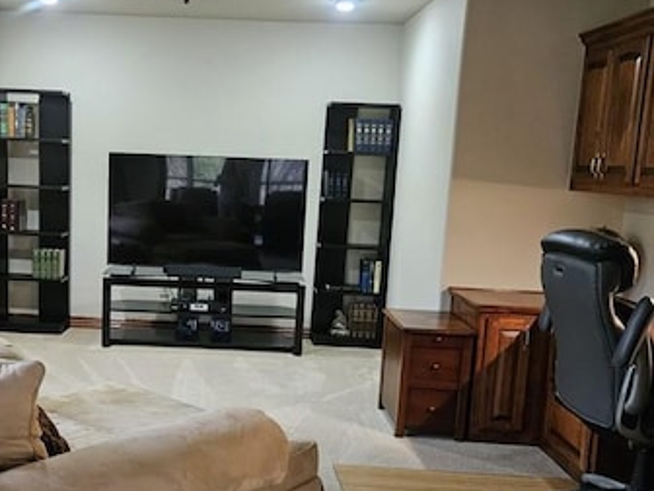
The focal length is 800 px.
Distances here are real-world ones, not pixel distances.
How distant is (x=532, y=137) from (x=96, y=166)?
3.29 metres

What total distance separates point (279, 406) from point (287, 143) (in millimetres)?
2435

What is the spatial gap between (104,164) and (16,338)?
59.7 inches

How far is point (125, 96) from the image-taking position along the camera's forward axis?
6141 mm

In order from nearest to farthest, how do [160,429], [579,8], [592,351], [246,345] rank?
[160,429]
[592,351]
[579,8]
[246,345]

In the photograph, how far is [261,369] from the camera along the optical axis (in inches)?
211

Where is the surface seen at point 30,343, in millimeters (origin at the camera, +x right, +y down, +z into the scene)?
(-2152, 713, 5551)

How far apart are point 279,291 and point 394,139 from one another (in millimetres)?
1446

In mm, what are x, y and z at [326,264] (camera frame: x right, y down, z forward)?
(-18, 149, 6342)

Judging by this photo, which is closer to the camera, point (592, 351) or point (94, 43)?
point (592, 351)

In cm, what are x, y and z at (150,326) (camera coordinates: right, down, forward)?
(-137, 63, 609)

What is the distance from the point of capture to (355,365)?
5.68 meters

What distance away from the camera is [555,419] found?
4162 mm

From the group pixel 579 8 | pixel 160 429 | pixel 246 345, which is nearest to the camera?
pixel 160 429

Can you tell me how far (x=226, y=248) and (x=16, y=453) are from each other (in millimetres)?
4183

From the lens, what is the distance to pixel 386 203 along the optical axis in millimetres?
6222

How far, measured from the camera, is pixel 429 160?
524 centimetres

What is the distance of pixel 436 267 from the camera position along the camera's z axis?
485 centimetres

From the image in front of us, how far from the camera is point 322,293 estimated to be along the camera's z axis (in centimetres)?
633

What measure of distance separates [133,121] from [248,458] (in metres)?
4.51

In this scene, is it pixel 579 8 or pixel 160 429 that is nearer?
pixel 160 429

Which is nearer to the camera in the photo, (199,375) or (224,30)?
(199,375)

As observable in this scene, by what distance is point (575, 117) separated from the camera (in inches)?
185
